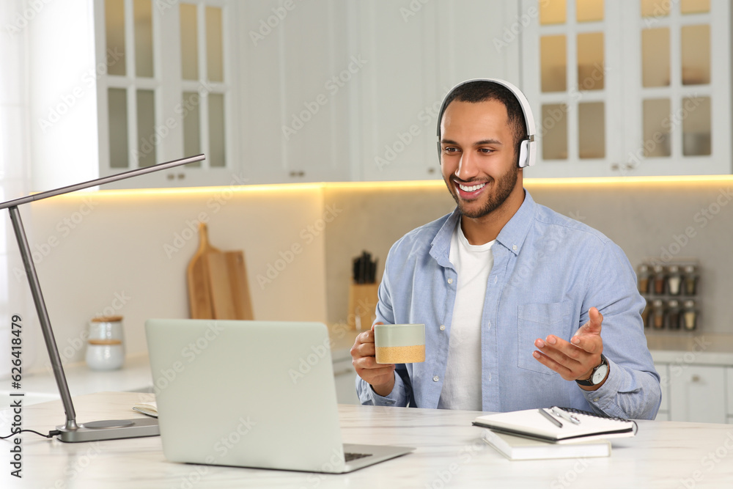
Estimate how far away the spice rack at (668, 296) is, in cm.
381.8
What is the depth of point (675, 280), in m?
3.814
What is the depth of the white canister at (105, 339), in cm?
319.1
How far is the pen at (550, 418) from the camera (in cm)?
137.6
